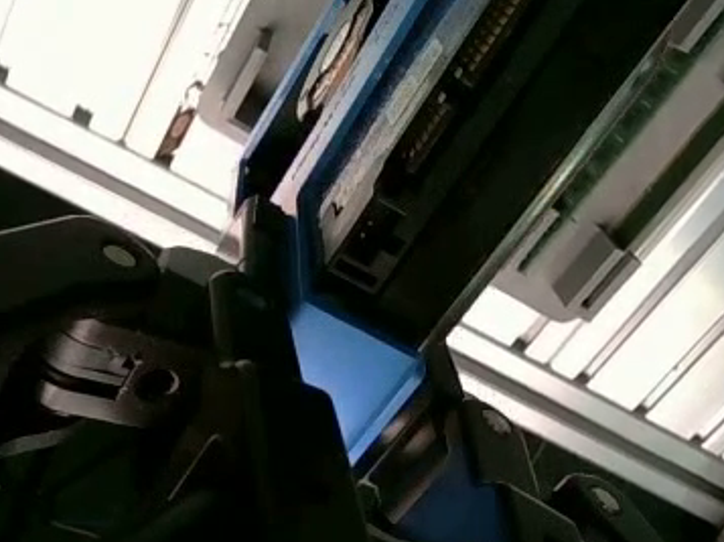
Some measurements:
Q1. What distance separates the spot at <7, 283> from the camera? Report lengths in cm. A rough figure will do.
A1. 9 cm

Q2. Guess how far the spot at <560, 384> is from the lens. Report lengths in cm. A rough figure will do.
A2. 43 cm

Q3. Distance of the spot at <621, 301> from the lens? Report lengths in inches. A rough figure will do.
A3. 16 in

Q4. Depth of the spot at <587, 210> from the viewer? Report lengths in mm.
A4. 378 mm

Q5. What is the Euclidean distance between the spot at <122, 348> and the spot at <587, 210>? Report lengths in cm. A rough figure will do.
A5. 31 cm

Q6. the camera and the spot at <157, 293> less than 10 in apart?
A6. Yes

